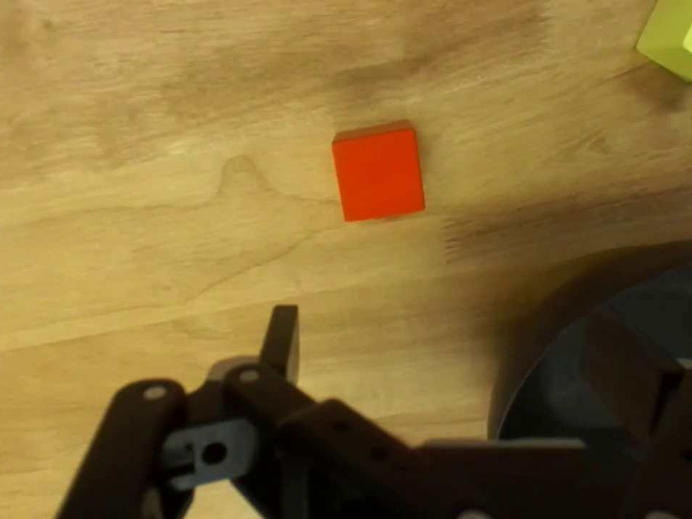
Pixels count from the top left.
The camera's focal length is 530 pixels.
The distance of the bowl located at (596, 285) from the surface at (56, 371) is about ten inches.
The bowl located at (596, 285) lies at roughly eight inches from the camera.
The surface at (536, 498) sits three inches from the camera.
Of the surface at (226, 127) and the surface at (56, 371), the more distant from the viewpoint is the surface at (56, 371).
Between the surface at (642, 254) and the surface at (226, 127), the distance is seven inches.
In this photo, of the surface at (120, 428) and the surface at (264, 194), the one closer to the camera is the surface at (120, 428).
The z-distance from the camera to the surface at (642, 254) is eight inches.
Along the camera's viewing axis, the surface at (309, 35) is eight inches out.
